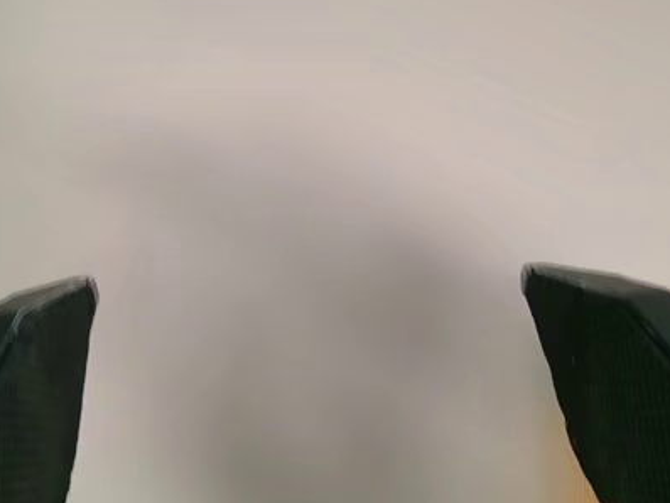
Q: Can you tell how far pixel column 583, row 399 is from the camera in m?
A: About 0.090m.
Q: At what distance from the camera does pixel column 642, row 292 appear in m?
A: About 0.083m.
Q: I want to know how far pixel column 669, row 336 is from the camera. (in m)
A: About 0.076m.
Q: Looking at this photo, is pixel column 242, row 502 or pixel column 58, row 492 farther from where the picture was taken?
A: Pixel column 242, row 502.
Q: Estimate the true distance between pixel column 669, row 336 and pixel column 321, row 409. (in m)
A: About 0.113m.
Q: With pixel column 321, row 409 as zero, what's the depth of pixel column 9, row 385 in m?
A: About -0.110m.
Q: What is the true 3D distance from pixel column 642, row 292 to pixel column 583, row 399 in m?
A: About 0.016m.
